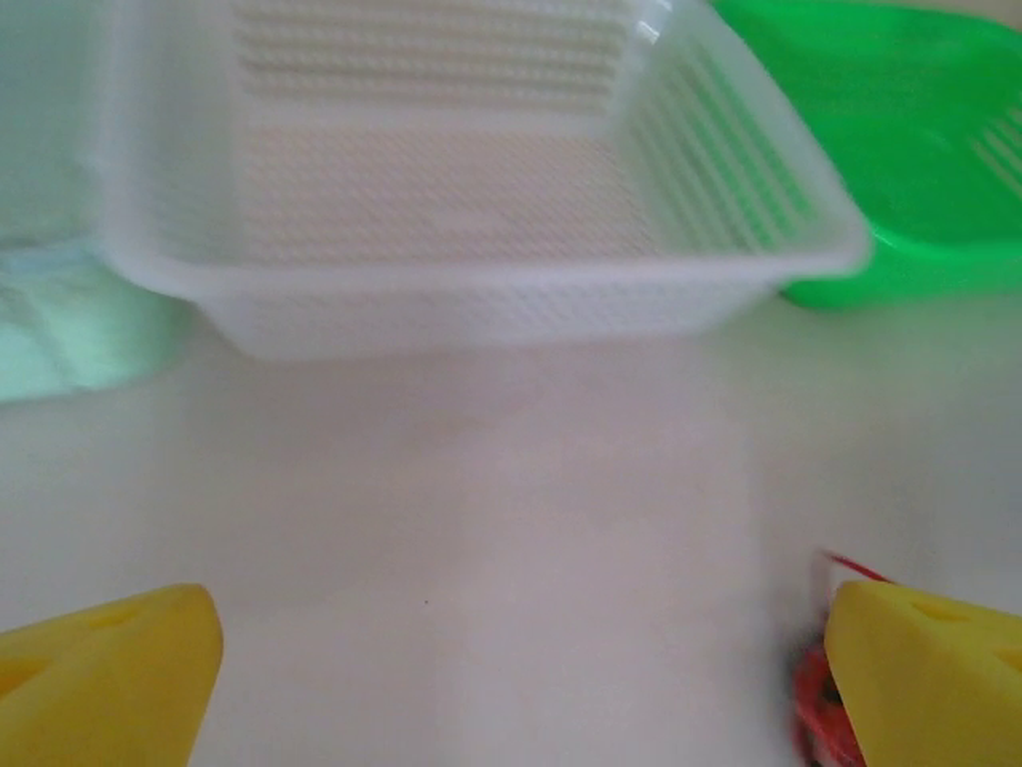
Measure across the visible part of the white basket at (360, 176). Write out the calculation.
Real size ≈ 34.3 cm
Edge pixels: (102, 179), (837, 179)
Size in pixels = 837 - 102 = 735 px
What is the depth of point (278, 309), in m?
0.243
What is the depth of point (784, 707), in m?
0.284
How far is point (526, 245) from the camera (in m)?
0.394
